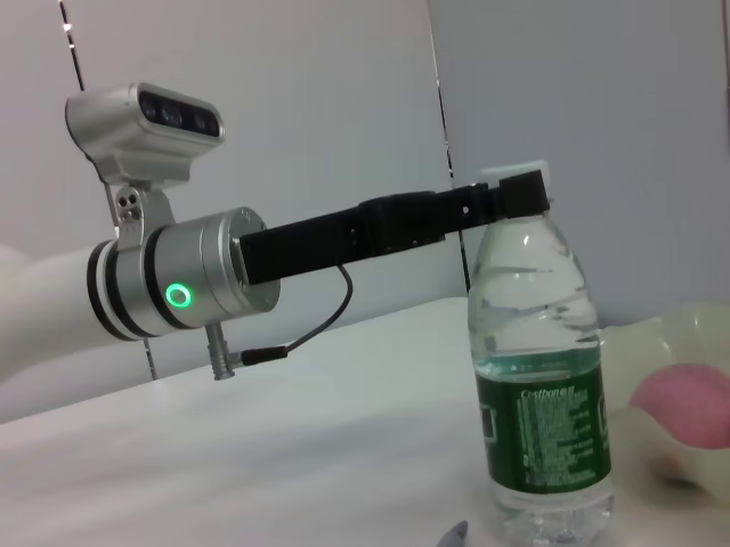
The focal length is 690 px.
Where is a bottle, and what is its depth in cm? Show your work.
Pixel: (533, 325)
Endpoints: (478, 390), (601, 375)
Size in the image = √((601 - 478)² + (390 - 375)²) = 124 px
Actual size ≈ 5.7 cm
Distance from the camera = focal length × actual size / size in the image = 690 × 5.7 / 124 = 31.7 cm
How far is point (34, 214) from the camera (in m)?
0.671
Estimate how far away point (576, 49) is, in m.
0.621
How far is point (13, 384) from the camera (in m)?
0.687
